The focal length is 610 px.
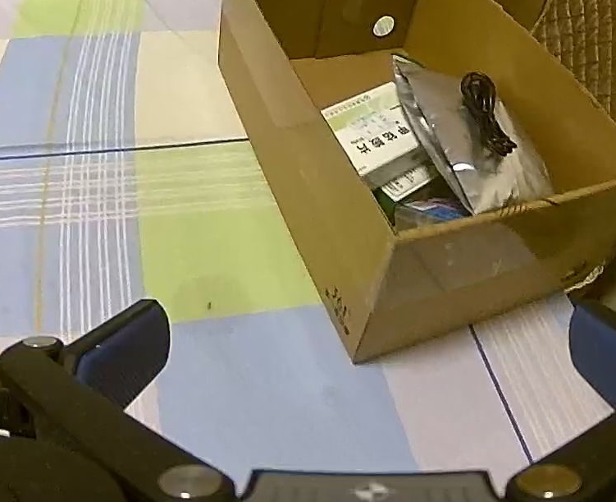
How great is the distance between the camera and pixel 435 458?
1.205ft

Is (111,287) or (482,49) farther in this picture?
(482,49)

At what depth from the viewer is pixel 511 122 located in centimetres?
43.4

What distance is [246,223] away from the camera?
0.466 metres

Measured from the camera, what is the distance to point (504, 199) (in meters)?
0.395

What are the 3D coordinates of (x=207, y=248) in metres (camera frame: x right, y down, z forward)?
(-0.074, -0.001, 0.447)

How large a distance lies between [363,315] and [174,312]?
13.1 centimetres

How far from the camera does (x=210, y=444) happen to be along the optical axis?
354 millimetres

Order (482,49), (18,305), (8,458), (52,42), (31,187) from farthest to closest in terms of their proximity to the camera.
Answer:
(52,42), (482,49), (31,187), (18,305), (8,458)

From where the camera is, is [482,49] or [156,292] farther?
[482,49]

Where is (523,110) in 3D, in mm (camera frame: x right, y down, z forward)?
(183, -117, 490)

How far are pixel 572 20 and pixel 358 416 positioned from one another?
814 millimetres

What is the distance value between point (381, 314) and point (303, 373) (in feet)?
0.240

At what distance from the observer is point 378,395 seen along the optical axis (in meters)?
0.390

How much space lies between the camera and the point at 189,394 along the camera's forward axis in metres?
0.371

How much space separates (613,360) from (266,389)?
0.296m

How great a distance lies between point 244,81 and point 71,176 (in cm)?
16.3

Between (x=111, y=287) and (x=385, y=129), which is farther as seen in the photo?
(x=385, y=129)

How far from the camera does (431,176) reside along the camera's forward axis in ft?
1.558

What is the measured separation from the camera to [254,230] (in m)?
0.462

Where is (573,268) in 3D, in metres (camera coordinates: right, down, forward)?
(0.198, 0.017, 0.430)

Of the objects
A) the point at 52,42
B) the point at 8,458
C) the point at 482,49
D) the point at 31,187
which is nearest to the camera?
the point at 8,458

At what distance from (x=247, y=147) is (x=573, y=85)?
274mm
